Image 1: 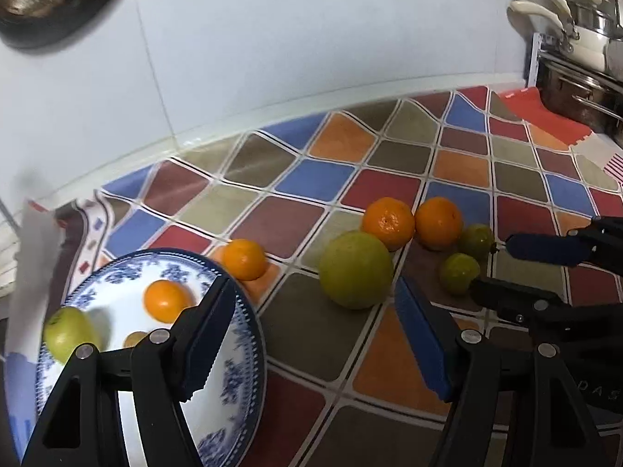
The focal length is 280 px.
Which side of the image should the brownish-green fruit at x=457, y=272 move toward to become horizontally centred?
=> left
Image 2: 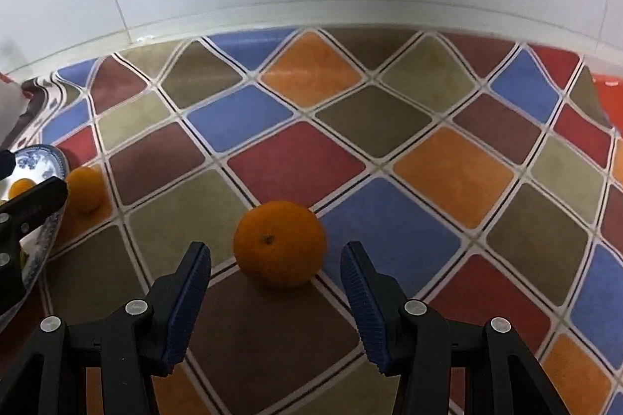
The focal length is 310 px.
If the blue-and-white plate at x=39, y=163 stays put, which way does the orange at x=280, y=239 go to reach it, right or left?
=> left
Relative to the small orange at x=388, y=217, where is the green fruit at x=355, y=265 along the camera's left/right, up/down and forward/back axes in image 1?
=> left 30 millimeters / down 27 millimeters / back 39 millimeters
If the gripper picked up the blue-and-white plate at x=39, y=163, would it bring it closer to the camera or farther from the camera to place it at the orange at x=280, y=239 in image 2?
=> closer
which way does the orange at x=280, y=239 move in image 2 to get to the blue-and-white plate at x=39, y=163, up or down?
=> up
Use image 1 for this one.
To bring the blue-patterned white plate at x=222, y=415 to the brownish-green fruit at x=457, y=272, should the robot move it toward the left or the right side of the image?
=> right
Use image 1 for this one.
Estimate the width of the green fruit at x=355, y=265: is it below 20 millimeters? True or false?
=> false
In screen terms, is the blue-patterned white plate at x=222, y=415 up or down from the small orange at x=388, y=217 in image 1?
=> down
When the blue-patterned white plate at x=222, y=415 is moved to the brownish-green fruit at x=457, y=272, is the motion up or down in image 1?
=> up
